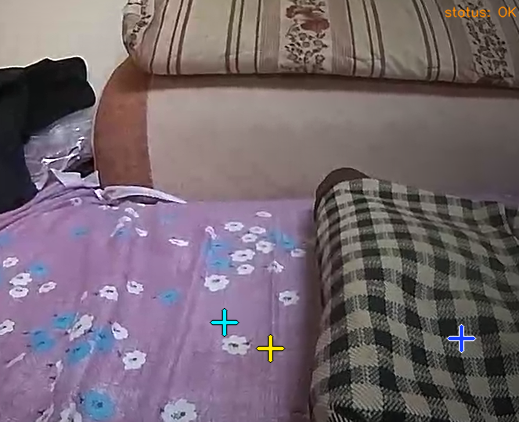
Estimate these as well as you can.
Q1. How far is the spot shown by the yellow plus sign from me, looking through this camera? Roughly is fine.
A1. Maybe 35 cm.

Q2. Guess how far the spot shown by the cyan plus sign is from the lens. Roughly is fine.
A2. Approximately 38 cm.

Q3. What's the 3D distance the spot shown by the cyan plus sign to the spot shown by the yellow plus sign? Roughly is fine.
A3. Somewhere around 5 cm.

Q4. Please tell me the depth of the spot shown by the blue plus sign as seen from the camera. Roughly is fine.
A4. About 28 cm from the camera.

